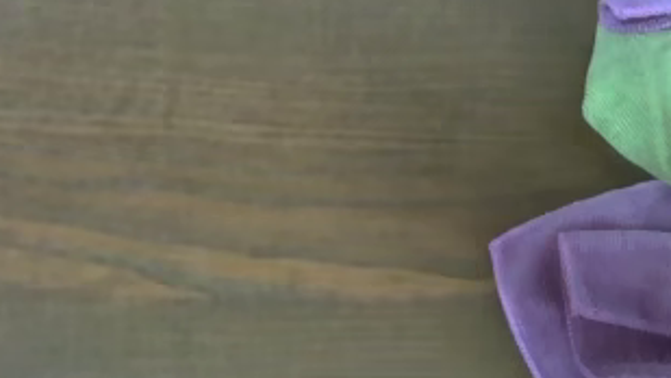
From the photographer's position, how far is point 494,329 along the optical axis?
0.309 meters

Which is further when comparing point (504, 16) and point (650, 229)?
point (504, 16)

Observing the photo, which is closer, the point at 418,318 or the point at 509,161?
the point at 418,318

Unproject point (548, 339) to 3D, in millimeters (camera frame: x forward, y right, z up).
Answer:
(297, 94, -66)

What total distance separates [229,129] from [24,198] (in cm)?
9.6

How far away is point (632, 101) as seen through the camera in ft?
1.034

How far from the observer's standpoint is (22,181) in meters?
0.345

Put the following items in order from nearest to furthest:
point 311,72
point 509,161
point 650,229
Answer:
point 650,229
point 509,161
point 311,72

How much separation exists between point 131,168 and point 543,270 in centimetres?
19.7

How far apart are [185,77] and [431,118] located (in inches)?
4.83

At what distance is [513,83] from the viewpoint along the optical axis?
36.2 centimetres

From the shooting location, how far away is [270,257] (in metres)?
0.326

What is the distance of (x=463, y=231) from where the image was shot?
329mm

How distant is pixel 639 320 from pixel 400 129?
14.6 cm

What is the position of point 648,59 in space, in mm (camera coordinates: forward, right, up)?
(322, 148, 61)

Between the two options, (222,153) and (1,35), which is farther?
(1,35)

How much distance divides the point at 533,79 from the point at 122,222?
213mm

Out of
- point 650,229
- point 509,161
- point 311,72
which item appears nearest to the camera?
point 650,229

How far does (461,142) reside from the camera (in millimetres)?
349

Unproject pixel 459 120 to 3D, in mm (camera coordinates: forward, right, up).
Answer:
(354, 63, 34)

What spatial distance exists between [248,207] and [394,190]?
0.068m

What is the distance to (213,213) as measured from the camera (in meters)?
0.336

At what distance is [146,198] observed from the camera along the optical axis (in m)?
0.340
